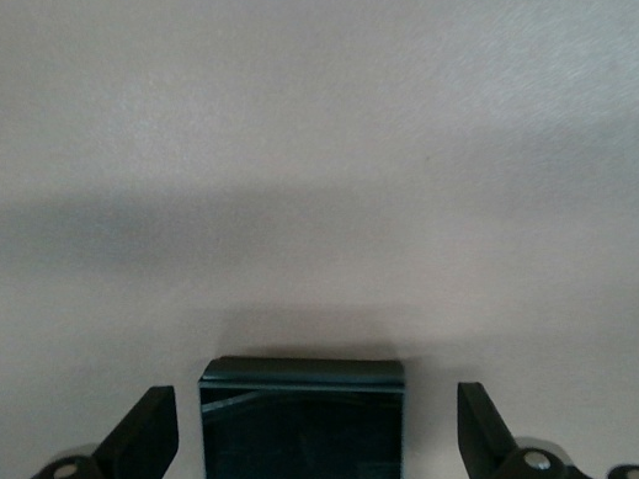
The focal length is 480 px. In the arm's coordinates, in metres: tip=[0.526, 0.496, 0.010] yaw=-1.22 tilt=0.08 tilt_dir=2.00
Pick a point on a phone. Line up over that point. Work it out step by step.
Phone: pixel (303, 432)
Going straight down, the gripper lands at: (317, 393)
Offset right in the picture: about -0.005 m
Offset up in the picture: about -0.013 m
Picture right, in the arm's axes = (cos(yaw), sin(yaw)) = (cos(-1.22), sin(-1.22)) = (0.344, -0.939)
Picture up, in the arm's axes = (-sin(yaw), cos(yaw)) = (0.939, 0.344)
Move = offset right * picture right + offset up * picture up = -0.005 * (0.344, -0.939) + (-0.013) * (0.939, 0.344) = (-0.014, 0.000) m
Target = tip + move = (0.526, 0.496) + (-0.014, 0.000) = (0.512, 0.496) m
Length of the move = sqrt((-0.014)^2 + 0.000^2) = 0.014 m
Lined up already (within 0.02 m)? 0.014 < 0.02, so yes
